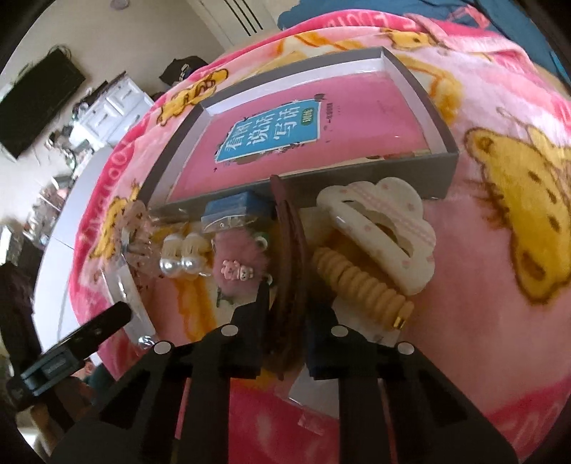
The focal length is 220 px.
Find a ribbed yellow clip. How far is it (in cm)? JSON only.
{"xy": [360, 285], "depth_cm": 9.8}
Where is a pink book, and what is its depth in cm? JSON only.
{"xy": [321, 129], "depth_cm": 19.3}
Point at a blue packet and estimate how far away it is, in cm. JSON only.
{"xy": [232, 211], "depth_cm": 14.0}
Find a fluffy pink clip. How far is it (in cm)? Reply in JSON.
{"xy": [237, 268], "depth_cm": 12.1}
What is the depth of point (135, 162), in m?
0.399
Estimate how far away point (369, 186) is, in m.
0.115
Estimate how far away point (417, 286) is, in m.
0.083
